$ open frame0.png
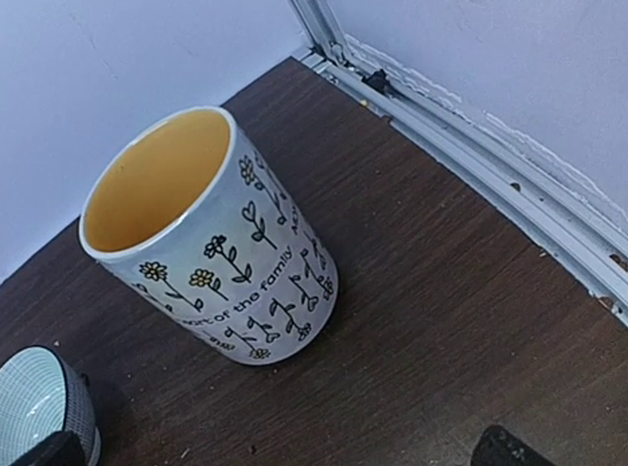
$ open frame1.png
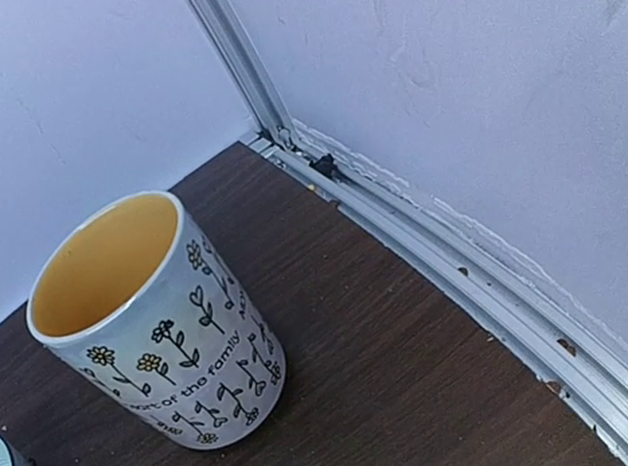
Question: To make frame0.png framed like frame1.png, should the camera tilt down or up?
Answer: Up

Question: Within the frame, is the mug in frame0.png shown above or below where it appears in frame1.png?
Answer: Above

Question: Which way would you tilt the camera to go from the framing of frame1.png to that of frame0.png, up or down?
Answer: Down

